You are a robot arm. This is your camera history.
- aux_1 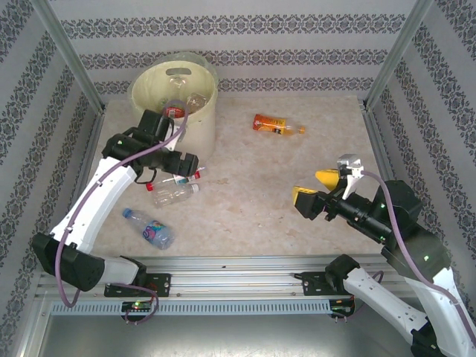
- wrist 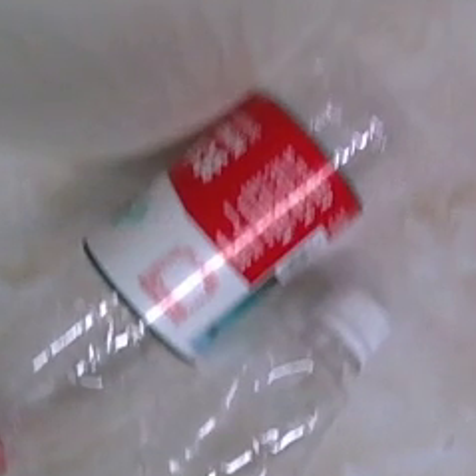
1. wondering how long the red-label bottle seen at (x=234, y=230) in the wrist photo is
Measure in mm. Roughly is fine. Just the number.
90
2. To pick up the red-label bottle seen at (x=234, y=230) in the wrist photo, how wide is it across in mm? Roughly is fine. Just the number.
58
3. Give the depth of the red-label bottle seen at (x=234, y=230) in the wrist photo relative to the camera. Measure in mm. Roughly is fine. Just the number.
283
